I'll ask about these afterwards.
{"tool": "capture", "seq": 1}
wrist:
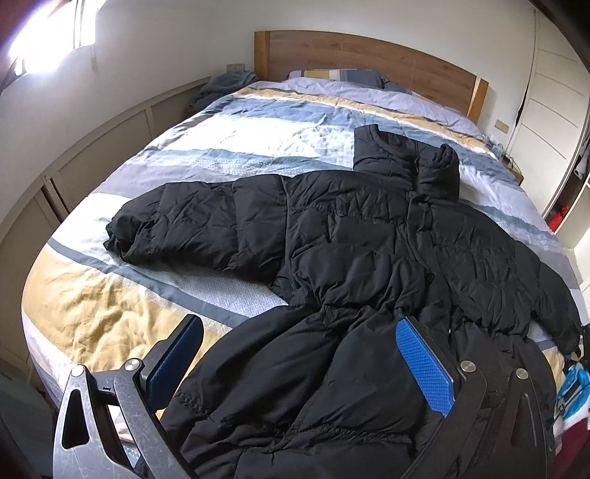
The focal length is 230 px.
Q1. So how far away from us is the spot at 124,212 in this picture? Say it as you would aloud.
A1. three hundred six millimetres

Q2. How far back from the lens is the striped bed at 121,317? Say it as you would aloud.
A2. two hundred sixty-four millimetres

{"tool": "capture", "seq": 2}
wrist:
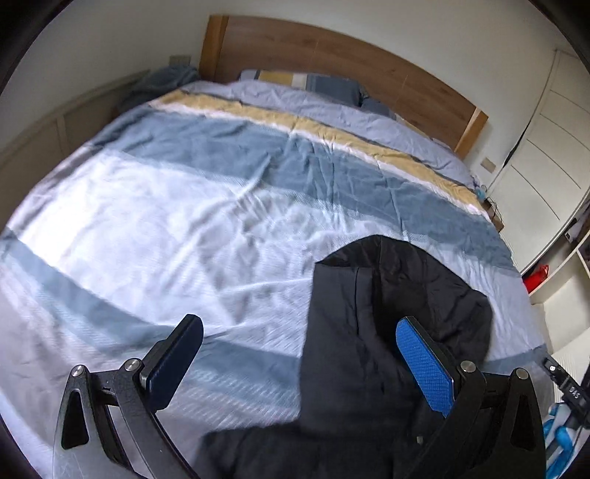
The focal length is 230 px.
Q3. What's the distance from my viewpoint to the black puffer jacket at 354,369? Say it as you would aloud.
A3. two hundred two millimetres

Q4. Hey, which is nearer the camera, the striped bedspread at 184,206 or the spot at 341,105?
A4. the striped bedspread at 184,206

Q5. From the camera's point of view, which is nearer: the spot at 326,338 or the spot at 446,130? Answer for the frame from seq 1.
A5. the spot at 326,338

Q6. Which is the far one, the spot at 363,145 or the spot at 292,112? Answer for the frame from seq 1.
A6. the spot at 292,112

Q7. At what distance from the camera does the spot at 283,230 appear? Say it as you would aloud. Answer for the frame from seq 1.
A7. three hundred thirty-six millimetres

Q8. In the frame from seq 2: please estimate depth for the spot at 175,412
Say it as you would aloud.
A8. one hundred seventy-five millimetres

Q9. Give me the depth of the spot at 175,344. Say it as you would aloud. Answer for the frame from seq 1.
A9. seventy-seven millimetres

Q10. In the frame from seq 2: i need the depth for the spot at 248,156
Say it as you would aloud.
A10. five hundred twenty-four millimetres

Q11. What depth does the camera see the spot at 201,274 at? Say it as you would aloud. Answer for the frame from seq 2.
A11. two hundred ninety-five millimetres

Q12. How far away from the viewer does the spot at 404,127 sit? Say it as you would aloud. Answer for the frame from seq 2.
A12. nine hundred fifty-three millimetres

